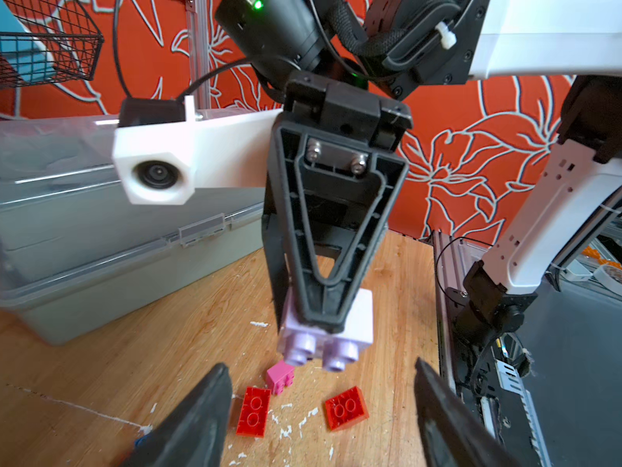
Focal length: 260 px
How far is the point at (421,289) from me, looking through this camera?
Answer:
roughly 54.3 cm
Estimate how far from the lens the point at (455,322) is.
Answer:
roughly 48.0 cm
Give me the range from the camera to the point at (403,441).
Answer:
roughly 33.7 cm
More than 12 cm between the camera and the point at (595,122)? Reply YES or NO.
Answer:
YES
